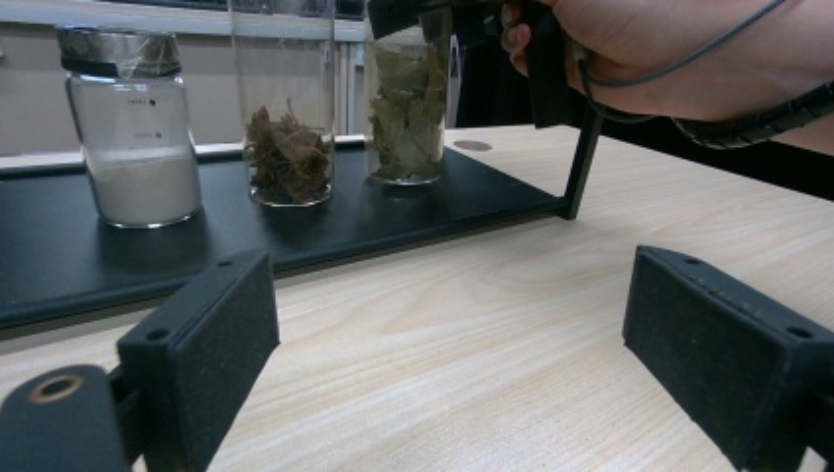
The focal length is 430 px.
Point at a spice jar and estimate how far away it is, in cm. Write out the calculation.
Position in the image: (126, 87)
Endpoints: (114, 28), (150, 227)
Size in the image = sqrt((150 - 114)^2 + (227 - 28)^2) = 202 px
Real size: about 10.8 cm
Depth = focal length * real size / size in the image = 430 * 10.8 / 202 = 23.0 cm
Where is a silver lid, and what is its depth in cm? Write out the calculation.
Position in the image: (122, 54)
Endpoints: (117, 75), (120, 28)
Size in the image = sqrt((120 - 117)^2 + (75 - 28)^2) = 47 px
Real size: about 2.3 cm
Depth = focal length * real size / size in the image = 430 * 2.3 / 47 = 21.0 cm
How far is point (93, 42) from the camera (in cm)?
20.9
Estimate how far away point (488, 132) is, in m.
0.613
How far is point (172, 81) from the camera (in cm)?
23.8
